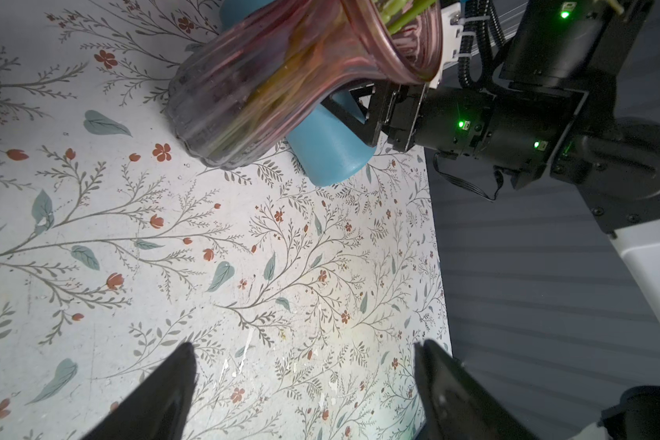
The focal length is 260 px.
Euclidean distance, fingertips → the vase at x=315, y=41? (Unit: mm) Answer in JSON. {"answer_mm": 135}
